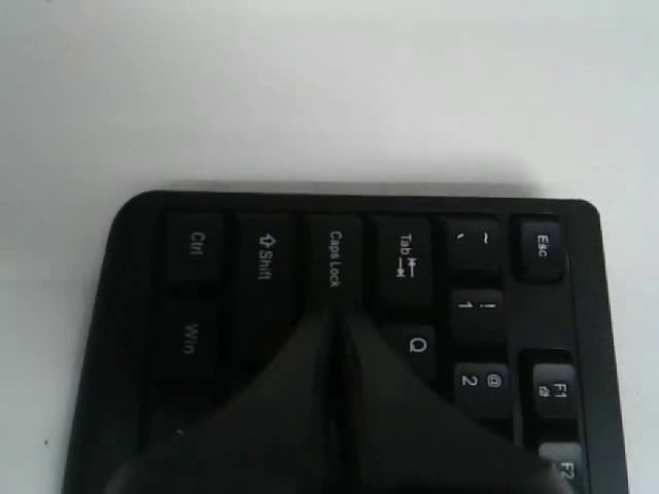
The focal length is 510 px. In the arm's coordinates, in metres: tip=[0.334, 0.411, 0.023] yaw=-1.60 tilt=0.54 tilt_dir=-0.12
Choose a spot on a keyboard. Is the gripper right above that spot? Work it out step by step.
Keyboard: at (340, 268)
Spot straight below the gripper: (325, 357)
Error right in the image ~ 0.002 m
Error up in the image ~ 0.025 m
Image right, in the arm's axes = (cos(yaw), sin(yaw)) = (cos(-1.60), sin(-1.60)) = (-0.029, -1.000)
Image up, in the arm's axes = (-sin(yaw), cos(yaw)) = (1.000, -0.029)
Move = error right * image right + error up * image up = 0.002 * (-0.029, -1.000) + 0.025 * (1.000, -0.029) = (0.025, -0.003) m
Target = tip + move = (0.334, 0.411) + (0.025, -0.003) = (0.359, 0.408) m
Length of the move = sqrt(0.025**2 + (-0.003)**2) = 0.025 m
Lined up (within 0.02 m)? 0.025 >= 0.02, so no
